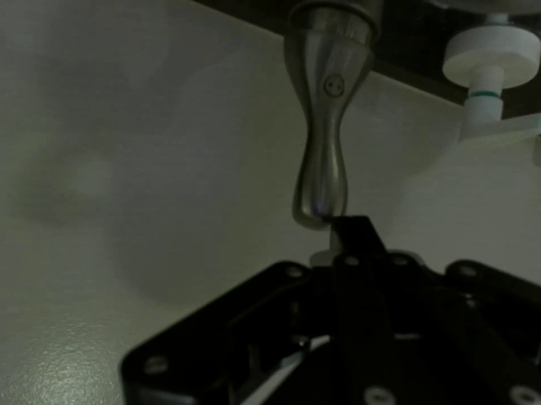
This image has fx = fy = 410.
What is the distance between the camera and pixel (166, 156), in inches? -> 12.2
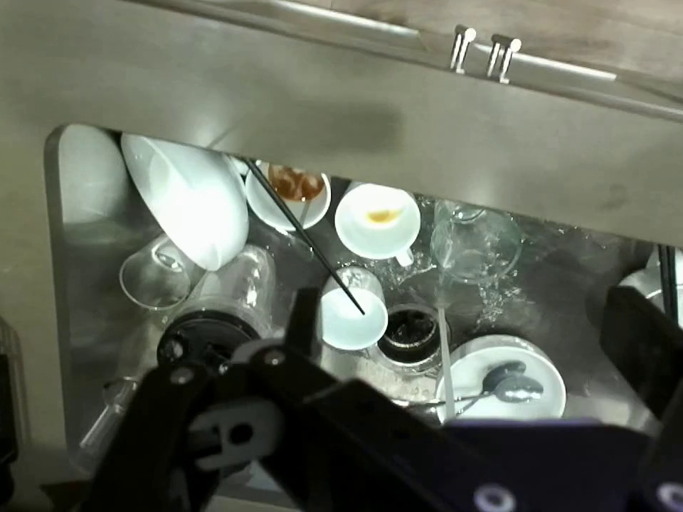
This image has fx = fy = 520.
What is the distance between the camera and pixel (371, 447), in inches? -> 3.2
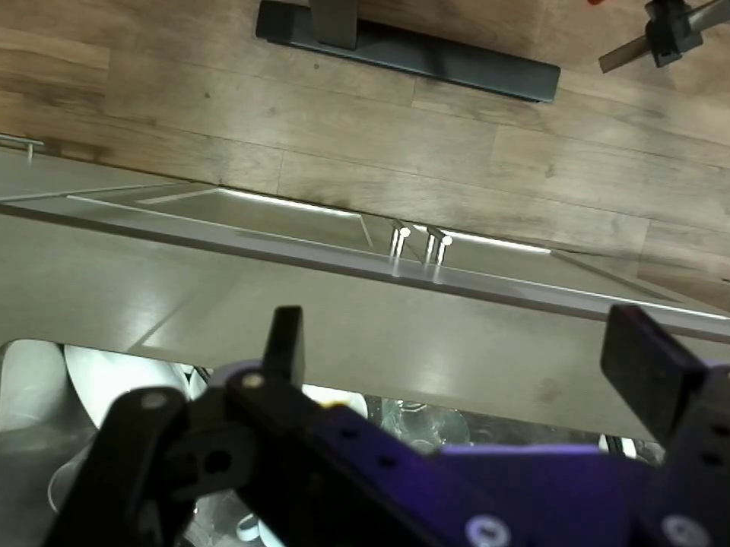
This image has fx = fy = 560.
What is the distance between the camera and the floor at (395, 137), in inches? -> 52.4
